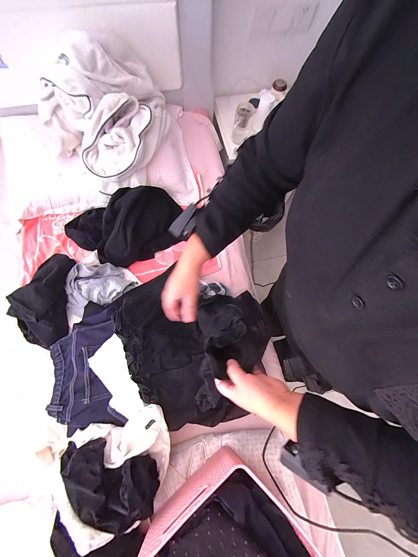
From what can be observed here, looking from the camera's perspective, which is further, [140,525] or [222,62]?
[222,62]

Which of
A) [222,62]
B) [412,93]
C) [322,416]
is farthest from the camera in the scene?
[222,62]

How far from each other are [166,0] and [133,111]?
407mm

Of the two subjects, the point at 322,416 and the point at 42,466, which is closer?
the point at 322,416

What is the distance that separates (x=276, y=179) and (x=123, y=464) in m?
0.713

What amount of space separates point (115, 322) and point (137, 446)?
314mm

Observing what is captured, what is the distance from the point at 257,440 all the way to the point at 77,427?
49.1 cm

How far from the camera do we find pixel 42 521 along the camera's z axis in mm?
562

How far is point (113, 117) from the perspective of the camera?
2.408 ft

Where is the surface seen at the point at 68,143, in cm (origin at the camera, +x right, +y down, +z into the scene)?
(-51.0, -48.8, 80.4)

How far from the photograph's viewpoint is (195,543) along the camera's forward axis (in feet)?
1.378

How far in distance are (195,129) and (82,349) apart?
975mm

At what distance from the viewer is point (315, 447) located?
27.7cm

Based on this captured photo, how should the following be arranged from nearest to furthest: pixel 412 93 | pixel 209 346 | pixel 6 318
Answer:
1. pixel 412 93
2. pixel 209 346
3. pixel 6 318

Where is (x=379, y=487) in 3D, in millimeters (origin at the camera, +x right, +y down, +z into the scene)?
(187, 229, 244)

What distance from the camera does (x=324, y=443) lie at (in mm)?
281

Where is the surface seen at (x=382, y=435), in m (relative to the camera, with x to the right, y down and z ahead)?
(0.215, 0.194, 0.276)

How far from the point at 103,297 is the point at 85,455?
426 millimetres

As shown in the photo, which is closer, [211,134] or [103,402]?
[103,402]

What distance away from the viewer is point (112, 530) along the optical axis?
0.481 m

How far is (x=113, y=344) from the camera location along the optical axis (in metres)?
0.609

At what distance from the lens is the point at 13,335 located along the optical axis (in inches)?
29.10

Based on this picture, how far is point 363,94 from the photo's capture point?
6.71 inches
